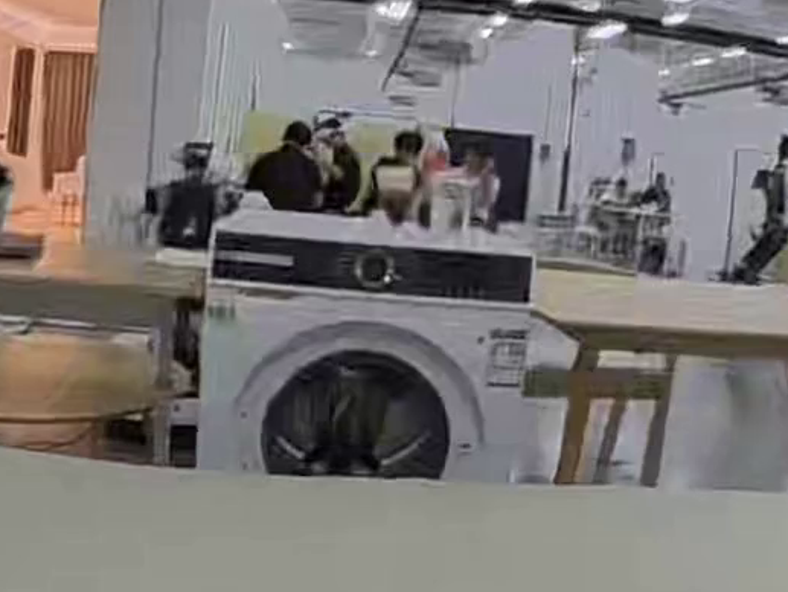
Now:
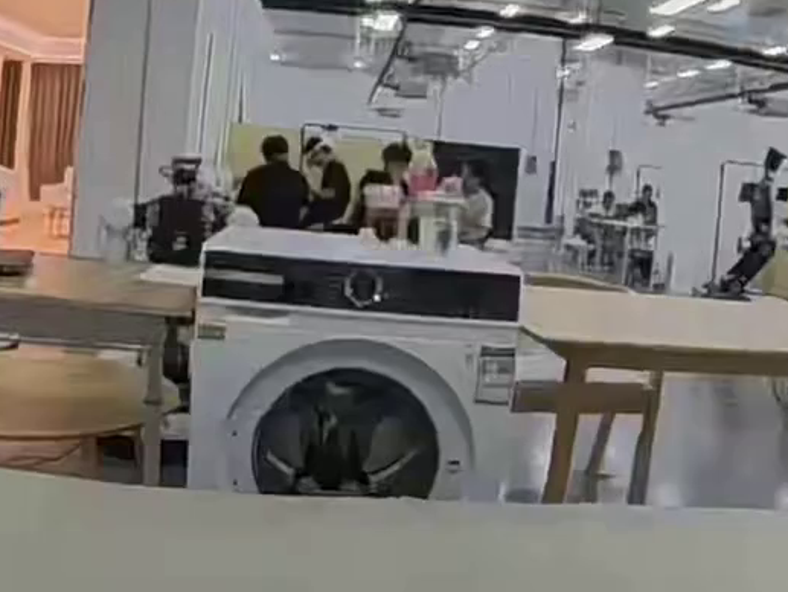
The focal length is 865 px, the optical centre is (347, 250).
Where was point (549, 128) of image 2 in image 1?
[563, 116]
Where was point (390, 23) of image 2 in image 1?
[404, 11]
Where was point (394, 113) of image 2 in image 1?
[407, 101]
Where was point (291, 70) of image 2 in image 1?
[304, 58]
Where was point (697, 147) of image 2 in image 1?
[711, 134]
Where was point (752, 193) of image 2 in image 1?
[765, 180]
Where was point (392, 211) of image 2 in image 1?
[404, 194]
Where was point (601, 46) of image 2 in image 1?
[615, 33]
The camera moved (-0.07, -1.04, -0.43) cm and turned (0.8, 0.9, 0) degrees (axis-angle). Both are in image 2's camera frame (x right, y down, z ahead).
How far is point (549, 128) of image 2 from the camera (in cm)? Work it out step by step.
Match in image 1: (563, 116)
Lens distortion: small
Without the rotation = (563, 116) rotated by (-0.8, -0.9, 0) degrees = (548, 129)
Disparity in x = 548 − 549 = -1 px, too small to triangulate
Estimated depth ≈ 799.5 cm
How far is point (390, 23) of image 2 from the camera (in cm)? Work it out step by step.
Match in image 1: (404, 11)
Lens distortion: small
Without the rotation = (404, 11) rotated by (-0.8, -0.9, 0) degrees = (390, 24)
Disparity in y = 24 − 23 = 1 px, too small to triangulate
Estimated depth ≈ 809.9 cm
